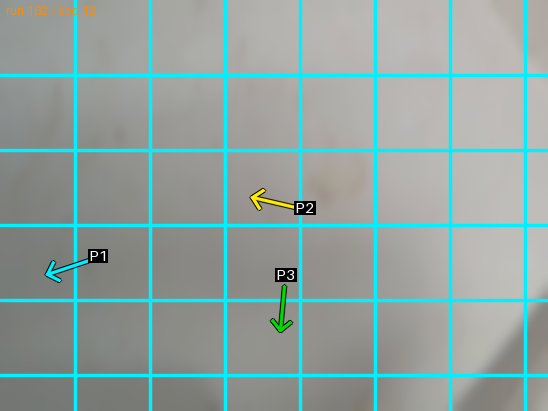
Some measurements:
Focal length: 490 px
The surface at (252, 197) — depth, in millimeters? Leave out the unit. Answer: 121
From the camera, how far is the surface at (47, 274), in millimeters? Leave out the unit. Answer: 107
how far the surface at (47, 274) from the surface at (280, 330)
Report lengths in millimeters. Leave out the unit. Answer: 47
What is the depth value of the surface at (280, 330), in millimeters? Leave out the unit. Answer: 116
